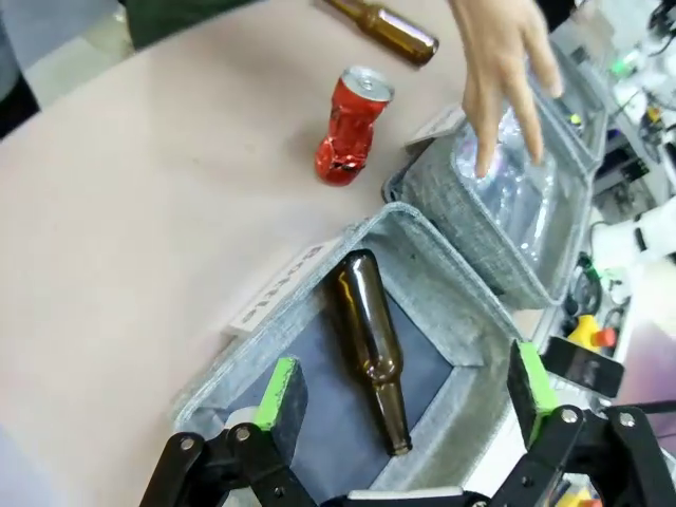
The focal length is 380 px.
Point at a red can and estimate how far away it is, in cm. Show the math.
Pixel: (351, 127)
Edges: (330, 118), (372, 135)
Apparent span = √((372 - 330)² + (135 - 118)²) = 45 px
True span ≈ 4.3 cm
Distance = focal length · true span / apparent span = 380 · 4.3 / 45 = 36.3 cm
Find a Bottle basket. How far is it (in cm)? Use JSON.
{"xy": [433, 306], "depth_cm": 40.3}
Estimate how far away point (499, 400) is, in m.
0.339
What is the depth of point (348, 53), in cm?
48.6
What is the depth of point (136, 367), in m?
0.290
